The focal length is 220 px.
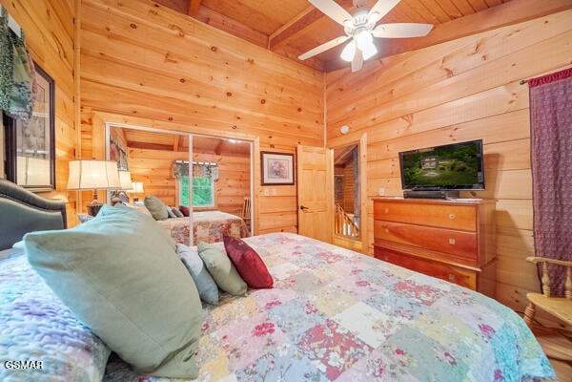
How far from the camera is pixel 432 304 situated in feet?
3.34

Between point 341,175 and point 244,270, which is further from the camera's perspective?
point 341,175

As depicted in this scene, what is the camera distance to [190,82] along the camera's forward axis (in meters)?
2.83

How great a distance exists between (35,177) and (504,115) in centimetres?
389

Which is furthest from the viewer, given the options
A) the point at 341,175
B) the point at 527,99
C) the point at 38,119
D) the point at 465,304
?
the point at 341,175

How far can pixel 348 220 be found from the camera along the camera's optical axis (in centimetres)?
489

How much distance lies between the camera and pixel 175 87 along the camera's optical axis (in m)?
2.74

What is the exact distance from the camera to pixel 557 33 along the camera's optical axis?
1.86 meters

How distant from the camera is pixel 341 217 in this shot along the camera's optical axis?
4.99 metres

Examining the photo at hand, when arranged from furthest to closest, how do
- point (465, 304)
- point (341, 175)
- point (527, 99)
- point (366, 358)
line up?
point (341, 175) → point (527, 99) → point (465, 304) → point (366, 358)

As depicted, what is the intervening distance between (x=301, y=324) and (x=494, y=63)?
3.05 metres

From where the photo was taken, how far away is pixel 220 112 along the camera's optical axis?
3059 mm

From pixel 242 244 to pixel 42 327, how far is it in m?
0.80

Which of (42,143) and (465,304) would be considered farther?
(42,143)

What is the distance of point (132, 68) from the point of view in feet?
8.23

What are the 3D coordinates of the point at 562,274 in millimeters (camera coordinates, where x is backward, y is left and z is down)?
(-1793, -2288, 689)

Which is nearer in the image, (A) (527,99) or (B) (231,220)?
(A) (527,99)

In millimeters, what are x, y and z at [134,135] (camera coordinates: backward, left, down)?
(-2596, 1807, -667)

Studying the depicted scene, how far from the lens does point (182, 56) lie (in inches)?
109

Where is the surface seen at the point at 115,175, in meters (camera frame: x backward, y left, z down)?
(-1.88, 1.48, -0.14)

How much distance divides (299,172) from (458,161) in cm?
213

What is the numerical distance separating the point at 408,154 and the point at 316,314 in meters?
2.26

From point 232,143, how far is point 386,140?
7.40ft
